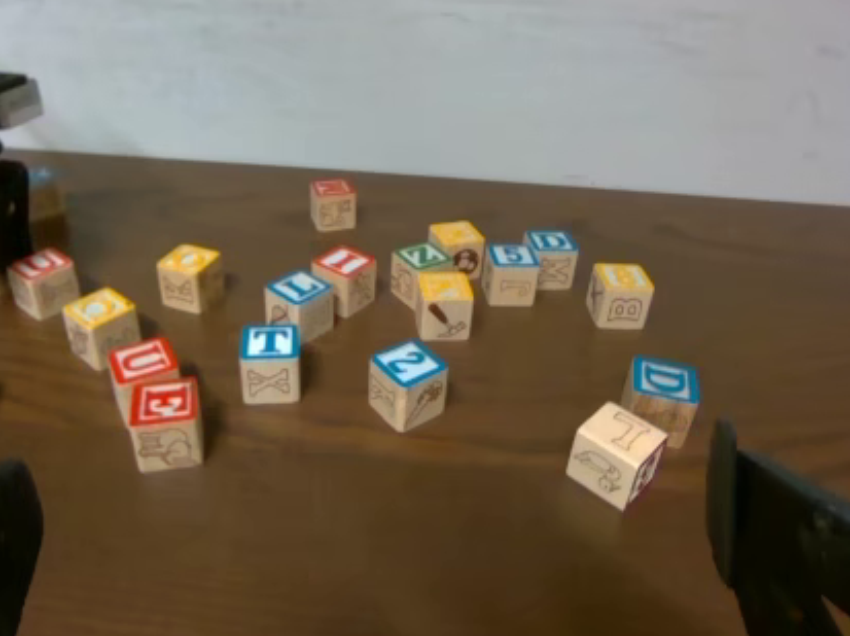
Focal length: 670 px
**Question:** Is the separation between the block near (x=618, y=443) and the tool tip below 54 centimetres? Return JSON.
**Answer:** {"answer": true}

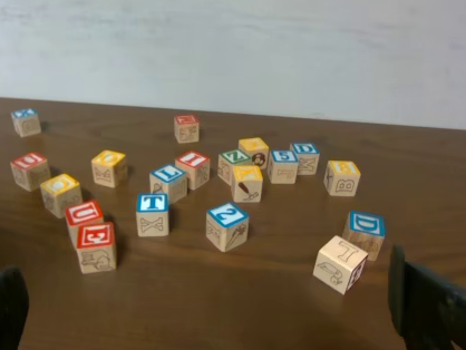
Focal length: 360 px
**Question:** Is the separation between the block near (x=340, y=256) and the tool tip below 30 centimetres? Return JSON.
**Answer:** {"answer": true}

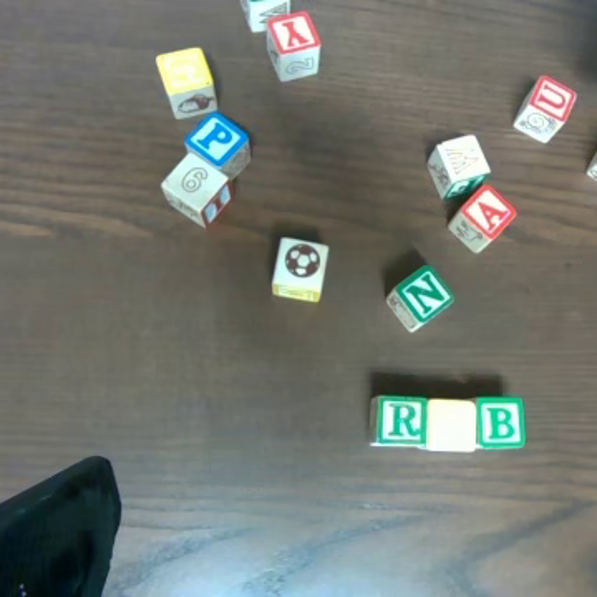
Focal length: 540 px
**Question:** Is the separation between the block near (x=183, y=65) and the tool tip below 20 centimetres? Return JSON.
**Answer:** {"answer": false}

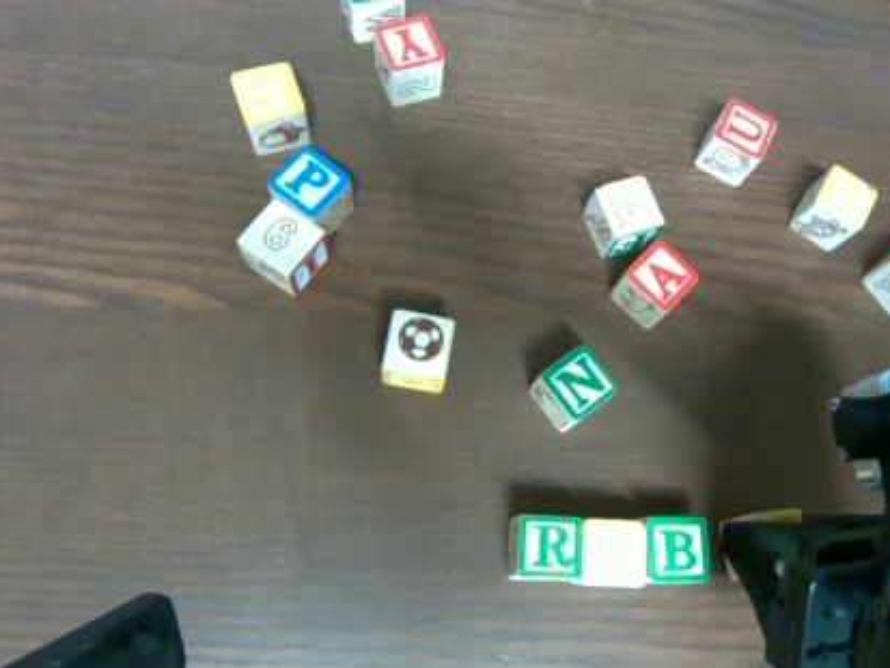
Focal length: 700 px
**Question:** Is the separation between the block near (x=266, y=85) and the tool tip below 20 centimetres? Return JSON.
**Answer:** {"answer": false}

